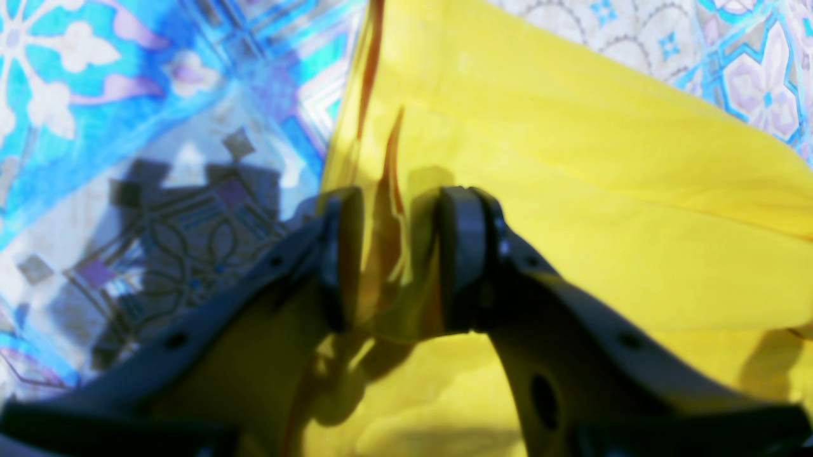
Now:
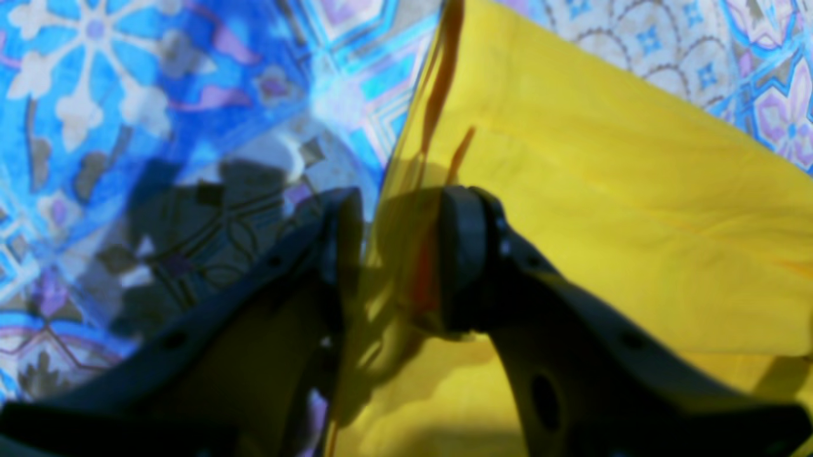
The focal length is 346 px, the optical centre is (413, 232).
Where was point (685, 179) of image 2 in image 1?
[648, 155]
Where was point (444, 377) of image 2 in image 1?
[401, 377]
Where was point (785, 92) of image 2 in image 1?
[758, 59]
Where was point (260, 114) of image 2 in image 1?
[175, 105]
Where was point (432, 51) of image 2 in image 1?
[363, 28]
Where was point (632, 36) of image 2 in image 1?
[586, 6]
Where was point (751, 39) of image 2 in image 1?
[717, 4]
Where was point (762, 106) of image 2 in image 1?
[733, 75]
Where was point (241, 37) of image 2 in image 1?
[145, 21]
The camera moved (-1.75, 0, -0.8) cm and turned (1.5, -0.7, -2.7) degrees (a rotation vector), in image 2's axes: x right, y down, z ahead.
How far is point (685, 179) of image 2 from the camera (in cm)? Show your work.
Same point in image 1: (648, 155)
Lens distortion: small
With the camera's turn undone = (648, 155) rotated by (-1.5, 0.7, 2.7) degrees = (656, 175)
Parallax in x = 656 − 685 = -29 px
Pixels from centre = 656 − 413 = 243 px
Depth = (focal length × move right − pixels from centre × move ahead) / parallax = (346 × (-1.75) − 243 × (-0.8)) / (-29) = (-605.5 − (-194.4)) / (-29) = -411.1 / (-29) = 14.2 cm
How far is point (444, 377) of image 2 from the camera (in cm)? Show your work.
Same point in image 1: (401, 377)
Lens distortion: small
With the camera's turn undone = (401, 377) rotated by (-1.5, 0.7, 2.7) degrees = (398, 387)
Parallax in x = 398 − 444 = -46 px
Pixels from centre = 398 − 413 = -15 px
Depth = (focal length × move right − pixels from centre × move ahead) / parallax = (346 × (-1.75) − (-15) × (-0.8)) / (-46) = (-605.5 − 12) / (-46) = -617.5 / (-46) = 13.4 cm
